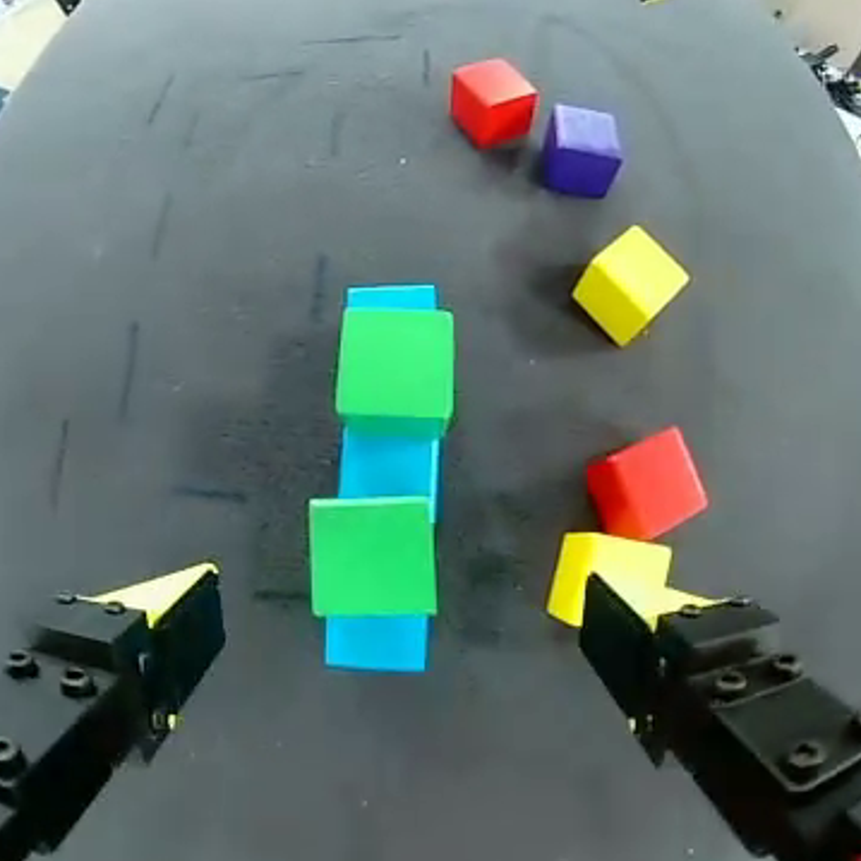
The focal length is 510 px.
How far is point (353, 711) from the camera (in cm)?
15.8
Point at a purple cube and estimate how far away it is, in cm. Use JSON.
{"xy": [581, 161], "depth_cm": 19.5}
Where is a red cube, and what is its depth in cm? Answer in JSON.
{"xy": [646, 488], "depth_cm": 14.9}
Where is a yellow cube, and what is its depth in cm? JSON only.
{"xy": [629, 281], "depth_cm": 16.9}
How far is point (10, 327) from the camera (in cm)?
20.8
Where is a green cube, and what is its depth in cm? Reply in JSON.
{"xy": [372, 545], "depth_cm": 12.0}
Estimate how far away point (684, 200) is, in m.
0.217
